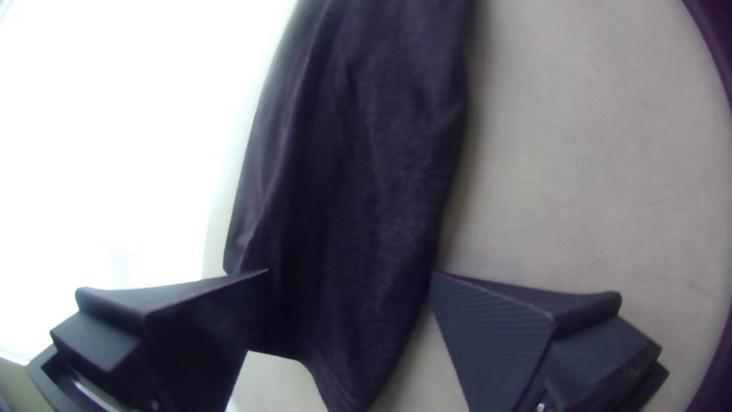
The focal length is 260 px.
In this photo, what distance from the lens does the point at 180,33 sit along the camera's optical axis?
1.200 feet

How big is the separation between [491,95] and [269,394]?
0.304 meters

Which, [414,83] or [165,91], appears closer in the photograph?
[414,83]

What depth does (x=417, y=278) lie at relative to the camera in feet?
0.348

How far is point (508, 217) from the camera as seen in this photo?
90 millimetres

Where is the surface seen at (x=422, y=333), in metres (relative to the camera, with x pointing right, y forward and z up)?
(0.034, 0.108, -0.056)

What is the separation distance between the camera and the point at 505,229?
0.090 metres

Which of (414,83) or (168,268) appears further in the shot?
(168,268)

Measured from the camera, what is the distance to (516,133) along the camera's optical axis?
0.088 m

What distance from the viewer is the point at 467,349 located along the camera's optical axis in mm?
71

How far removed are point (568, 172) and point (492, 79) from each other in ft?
0.175

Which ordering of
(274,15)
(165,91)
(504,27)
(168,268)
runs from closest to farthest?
1. (504,27)
2. (274,15)
3. (165,91)
4. (168,268)

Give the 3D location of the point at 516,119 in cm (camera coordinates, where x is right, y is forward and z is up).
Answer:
(7.0, 8.8, 3.8)

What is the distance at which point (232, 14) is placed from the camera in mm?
413

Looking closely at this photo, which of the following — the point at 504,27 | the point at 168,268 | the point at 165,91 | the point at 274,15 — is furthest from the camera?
the point at 168,268

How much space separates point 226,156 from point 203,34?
0.317 m

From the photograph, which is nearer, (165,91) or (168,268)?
(165,91)

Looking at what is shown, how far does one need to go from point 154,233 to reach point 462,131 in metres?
0.626

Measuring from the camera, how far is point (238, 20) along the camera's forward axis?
1.395 ft

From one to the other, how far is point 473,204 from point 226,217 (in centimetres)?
31.5

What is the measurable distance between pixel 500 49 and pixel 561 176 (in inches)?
2.59

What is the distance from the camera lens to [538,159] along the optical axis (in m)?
0.081

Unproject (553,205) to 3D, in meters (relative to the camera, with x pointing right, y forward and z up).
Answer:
(0.077, 0.076, 0.002)
